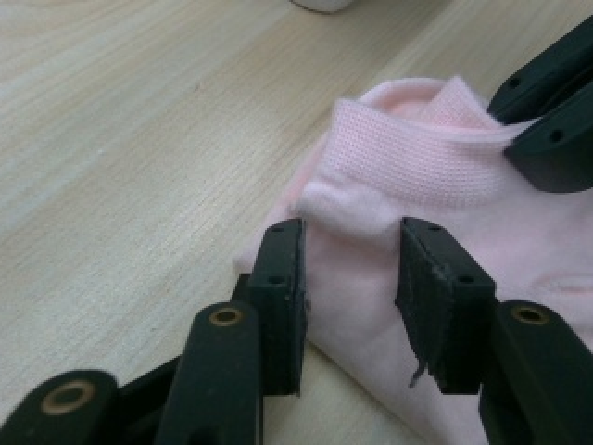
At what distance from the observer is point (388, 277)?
99 millimetres

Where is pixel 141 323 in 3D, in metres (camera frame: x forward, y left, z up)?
(0.116, 0.043, -0.029)

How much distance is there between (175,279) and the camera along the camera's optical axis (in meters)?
0.121

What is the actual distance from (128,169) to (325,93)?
73 millimetres

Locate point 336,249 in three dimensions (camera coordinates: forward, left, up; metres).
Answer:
(0.098, -0.010, -0.007)

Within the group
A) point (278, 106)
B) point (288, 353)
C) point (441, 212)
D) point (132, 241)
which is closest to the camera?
point (288, 353)

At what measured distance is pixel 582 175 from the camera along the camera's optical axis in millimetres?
91

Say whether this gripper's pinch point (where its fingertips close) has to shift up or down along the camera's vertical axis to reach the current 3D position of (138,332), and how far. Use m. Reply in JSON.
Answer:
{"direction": "down", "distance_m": 0.023}

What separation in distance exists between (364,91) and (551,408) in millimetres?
126

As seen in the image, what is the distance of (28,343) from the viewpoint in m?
0.111

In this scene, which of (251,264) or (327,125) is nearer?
(251,264)

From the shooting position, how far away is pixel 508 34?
16.9cm

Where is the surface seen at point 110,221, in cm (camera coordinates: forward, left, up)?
(12.4, 5.6, 0.0)

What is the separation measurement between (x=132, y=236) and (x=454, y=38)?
147 mm

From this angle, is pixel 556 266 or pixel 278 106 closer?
pixel 556 266

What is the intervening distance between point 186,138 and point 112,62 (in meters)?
0.038

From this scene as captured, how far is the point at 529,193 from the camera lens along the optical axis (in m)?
0.108

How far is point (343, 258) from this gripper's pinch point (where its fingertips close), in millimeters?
15

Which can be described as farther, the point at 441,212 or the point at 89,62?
the point at 89,62

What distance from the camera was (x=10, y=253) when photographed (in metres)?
0.118

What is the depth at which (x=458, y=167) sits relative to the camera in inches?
3.98

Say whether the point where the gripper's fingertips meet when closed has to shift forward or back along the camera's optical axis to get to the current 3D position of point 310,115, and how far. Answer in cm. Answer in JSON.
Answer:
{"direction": "forward", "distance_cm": 3.1}

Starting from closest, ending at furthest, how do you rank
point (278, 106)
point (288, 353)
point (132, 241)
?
1. point (288, 353)
2. point (132, 241)
3. point (278, 106)

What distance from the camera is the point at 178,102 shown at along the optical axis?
0.457 ft

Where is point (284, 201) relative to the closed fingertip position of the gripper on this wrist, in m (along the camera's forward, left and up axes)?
(0.018, 0.020, 0.014)

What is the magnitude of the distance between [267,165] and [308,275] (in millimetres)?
50
